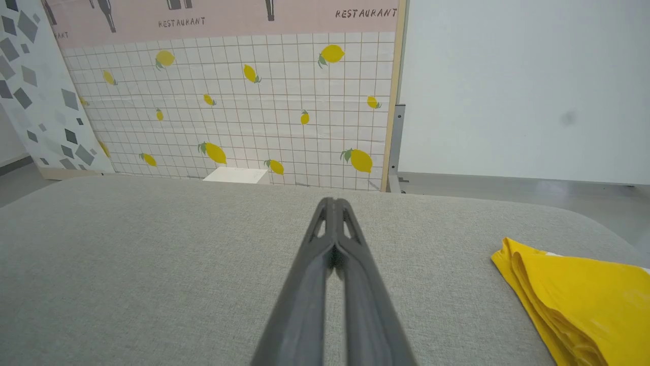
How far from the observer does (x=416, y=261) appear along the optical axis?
0.286 m

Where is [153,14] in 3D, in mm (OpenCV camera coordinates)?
(-572, -557, 799)

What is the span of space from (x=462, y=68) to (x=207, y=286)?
40.26 inches

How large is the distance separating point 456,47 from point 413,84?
0.591 feet

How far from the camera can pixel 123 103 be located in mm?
990

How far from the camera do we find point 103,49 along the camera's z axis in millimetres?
884

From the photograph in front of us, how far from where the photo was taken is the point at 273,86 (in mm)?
859

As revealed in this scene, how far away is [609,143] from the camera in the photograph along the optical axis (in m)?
0.920

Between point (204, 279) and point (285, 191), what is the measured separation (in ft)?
0.681

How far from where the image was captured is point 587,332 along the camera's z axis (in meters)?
0.171

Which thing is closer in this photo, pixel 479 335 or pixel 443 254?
pixel 479 335

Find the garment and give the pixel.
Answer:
(573, 299)

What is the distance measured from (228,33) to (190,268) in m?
0.792

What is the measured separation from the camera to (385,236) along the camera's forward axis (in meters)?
0.325

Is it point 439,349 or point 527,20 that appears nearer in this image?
point 439,349

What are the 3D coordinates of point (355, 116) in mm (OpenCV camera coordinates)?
(103, -227, 860)

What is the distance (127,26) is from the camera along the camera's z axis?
829 millimetres

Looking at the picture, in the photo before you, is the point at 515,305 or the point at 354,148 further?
the point at 354,148
